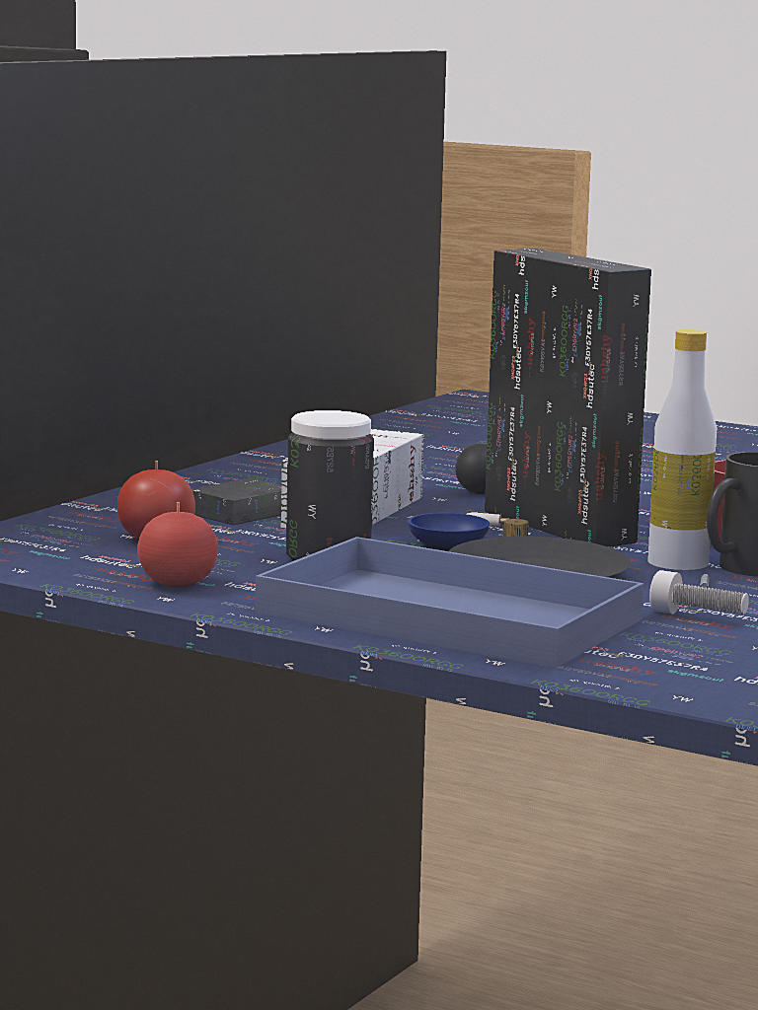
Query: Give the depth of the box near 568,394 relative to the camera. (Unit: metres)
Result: 2.32
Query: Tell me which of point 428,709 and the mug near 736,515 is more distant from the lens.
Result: point 428,709
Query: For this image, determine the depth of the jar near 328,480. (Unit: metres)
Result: 2.19
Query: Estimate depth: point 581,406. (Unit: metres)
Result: 2.31
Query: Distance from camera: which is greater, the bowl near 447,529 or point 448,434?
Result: point 448,434
